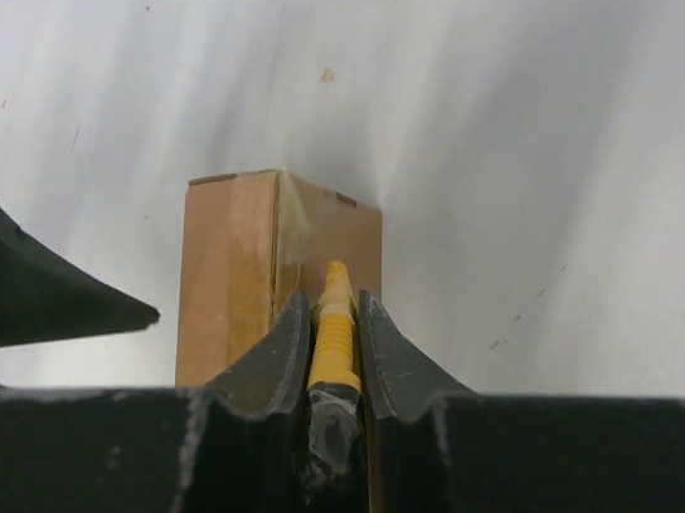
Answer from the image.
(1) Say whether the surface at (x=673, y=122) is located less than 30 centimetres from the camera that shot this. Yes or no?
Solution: Yes.
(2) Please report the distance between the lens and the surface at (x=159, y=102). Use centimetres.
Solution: Approx. 36.8 centimetres.
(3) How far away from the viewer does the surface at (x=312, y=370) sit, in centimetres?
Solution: Approx. 9.7 centimetres.
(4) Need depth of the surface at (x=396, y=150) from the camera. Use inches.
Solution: Approx. 10.4 inches.
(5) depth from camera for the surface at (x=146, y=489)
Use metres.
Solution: Approx. 0.033 metres.
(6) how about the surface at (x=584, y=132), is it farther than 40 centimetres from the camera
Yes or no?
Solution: No.
